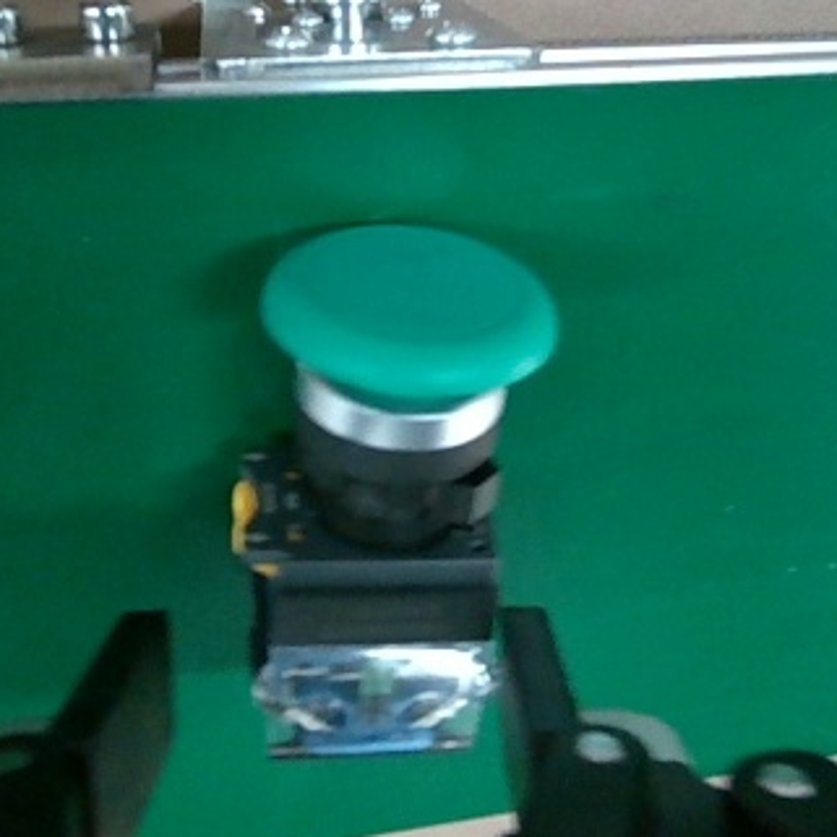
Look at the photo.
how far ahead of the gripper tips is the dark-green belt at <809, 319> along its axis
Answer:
1.0 cm.
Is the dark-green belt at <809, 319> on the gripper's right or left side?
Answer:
Right.
